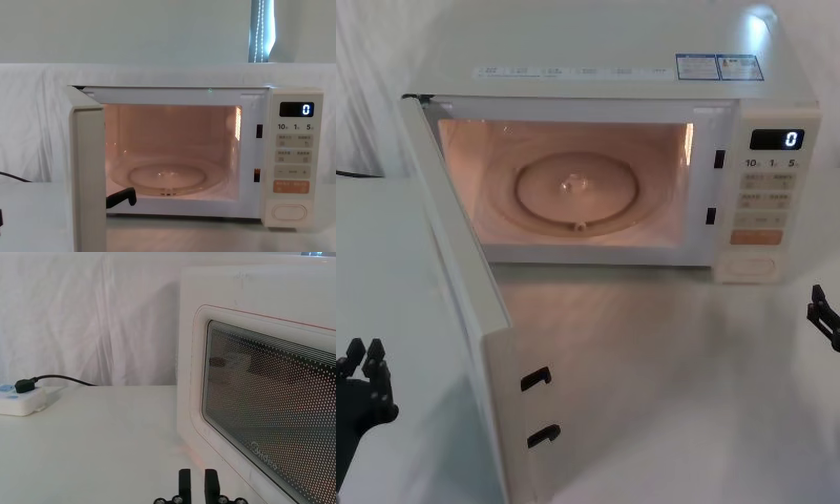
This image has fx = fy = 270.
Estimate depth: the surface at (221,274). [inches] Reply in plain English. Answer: Depth: 10 inches.
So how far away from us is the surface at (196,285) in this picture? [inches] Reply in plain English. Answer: The depth is 12 inches.
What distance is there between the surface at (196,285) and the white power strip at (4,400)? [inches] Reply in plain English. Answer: The distance is about 16 inches.
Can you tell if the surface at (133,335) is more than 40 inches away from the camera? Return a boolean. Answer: False
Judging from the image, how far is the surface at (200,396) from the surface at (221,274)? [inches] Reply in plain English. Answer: Approximately 6 inches.
